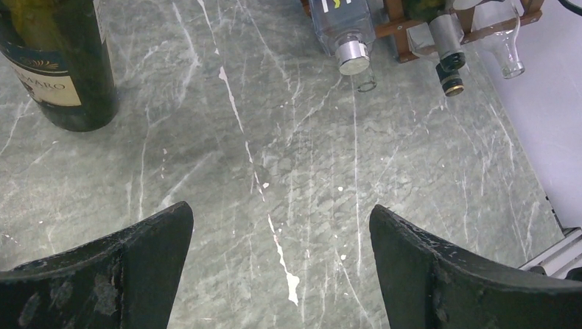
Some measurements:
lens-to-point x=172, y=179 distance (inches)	15
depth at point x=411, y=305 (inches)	4
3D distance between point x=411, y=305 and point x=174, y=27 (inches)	18
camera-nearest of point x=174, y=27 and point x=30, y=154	point x=30, y=154
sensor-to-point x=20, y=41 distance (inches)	8
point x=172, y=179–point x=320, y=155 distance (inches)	8
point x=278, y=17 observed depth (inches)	20
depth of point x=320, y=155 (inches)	18
